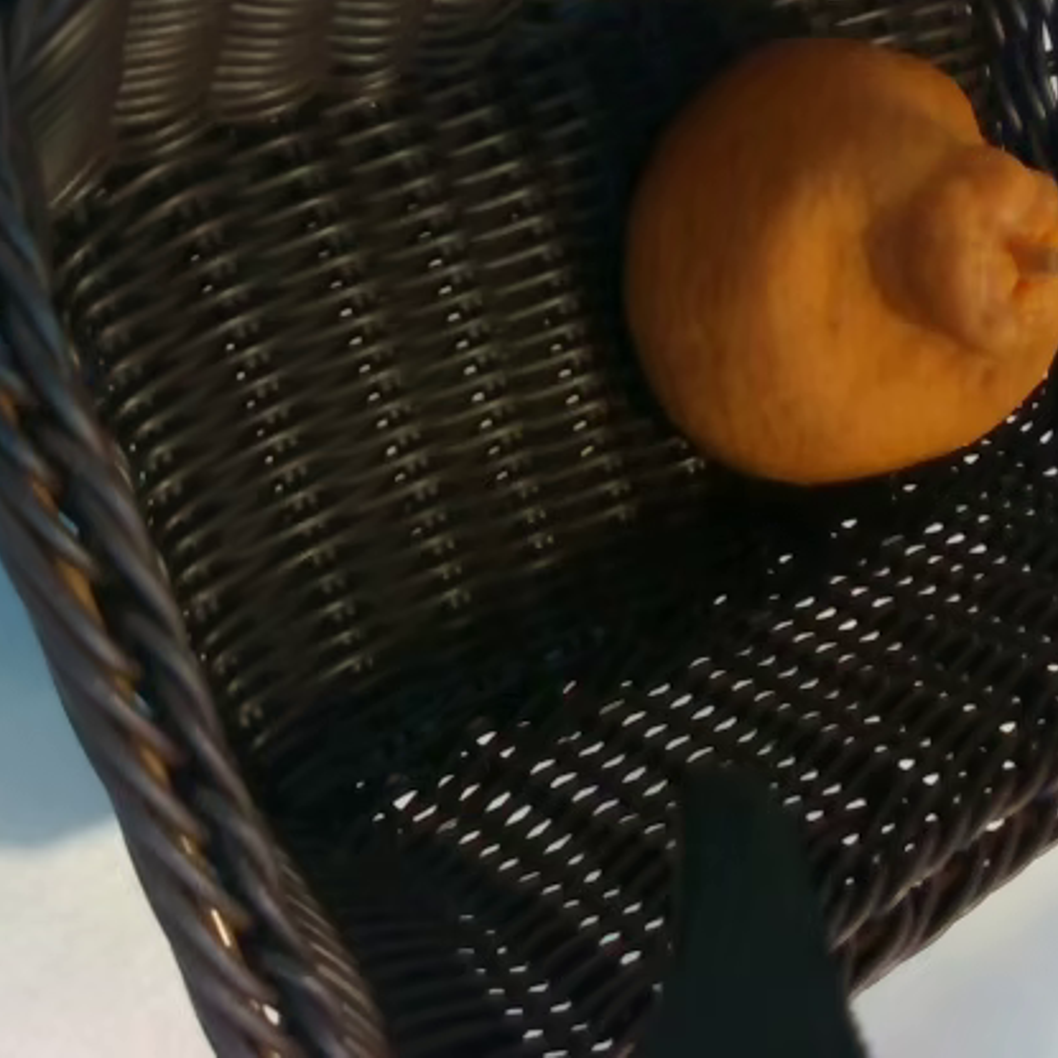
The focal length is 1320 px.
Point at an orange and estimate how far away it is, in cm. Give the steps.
Location: (847, 258)
Edge pixels: (678, 120), (994, 428)
Span in pixels = √((994 − 678)² + (428 − 120)²) = 441 px
True span ≈ 6.4 cm
Depth = focal length × true span / span in pixels = 1320 × 6.4 / 441 = 19.2 cm
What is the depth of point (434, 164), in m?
0.184
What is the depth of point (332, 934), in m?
0.156
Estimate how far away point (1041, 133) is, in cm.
21.8
